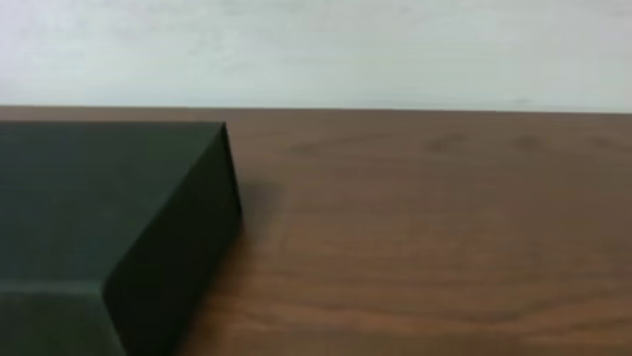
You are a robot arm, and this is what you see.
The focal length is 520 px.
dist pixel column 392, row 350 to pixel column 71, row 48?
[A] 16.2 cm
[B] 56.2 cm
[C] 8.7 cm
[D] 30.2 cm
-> [B] 56.2 cm
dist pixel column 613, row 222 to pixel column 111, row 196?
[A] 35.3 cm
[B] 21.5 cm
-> [A] 35.3 cm
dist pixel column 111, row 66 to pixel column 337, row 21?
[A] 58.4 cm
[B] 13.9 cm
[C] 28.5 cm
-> [C] 28.5 cm
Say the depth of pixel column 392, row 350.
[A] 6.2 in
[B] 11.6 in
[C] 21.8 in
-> [B] 11.6 in
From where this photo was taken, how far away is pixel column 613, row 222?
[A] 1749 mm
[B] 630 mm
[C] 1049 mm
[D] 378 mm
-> [D] 378 mm
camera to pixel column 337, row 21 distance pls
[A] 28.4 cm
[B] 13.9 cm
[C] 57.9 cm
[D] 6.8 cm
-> [C] 57.9 cm
